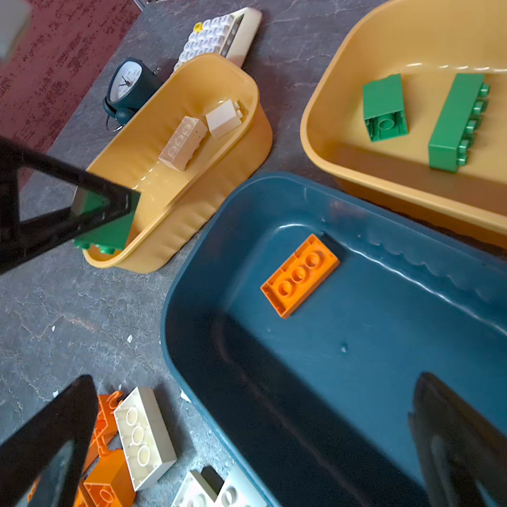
### From the camera's view, is the claim 'the orange brick near column 313, row 261 is not right of the white block near column 144, row 438' mistaken?
yes

### If I exchange the positions of the white block near column 144, row 438 and the orange brick near column 313, row 261, which way does the white block near column 144, row 438 travel in this photo, right or left?
right

### Hooking the green brick near column 466, row 102 and towing it leftward across the picture would take it which way, away from the centre or toward the centre?
toward the centre

### Where, left or right, would the green brick near column 466, row 102 be in a left-right mirrored copy of the picture?
left

### Which side of the photo, top or bottom, should a crop start from so that the green brick near column 466, row 102 disappears before the orange brick near column 313, row 261?
top

